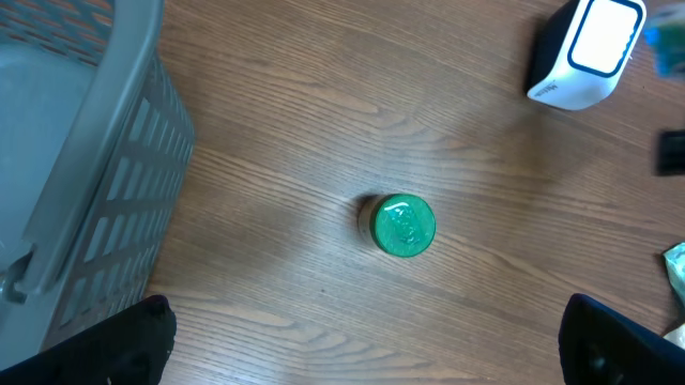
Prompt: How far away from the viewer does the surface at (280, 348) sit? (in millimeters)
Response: 413 mm

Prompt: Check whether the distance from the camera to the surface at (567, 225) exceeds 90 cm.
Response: no

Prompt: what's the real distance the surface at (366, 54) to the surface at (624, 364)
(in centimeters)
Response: 43.0 cm

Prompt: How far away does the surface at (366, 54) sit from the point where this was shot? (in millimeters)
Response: 442 mm

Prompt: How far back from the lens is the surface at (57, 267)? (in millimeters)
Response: 147 mm

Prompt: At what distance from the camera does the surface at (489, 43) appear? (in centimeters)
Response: 47.0 cm

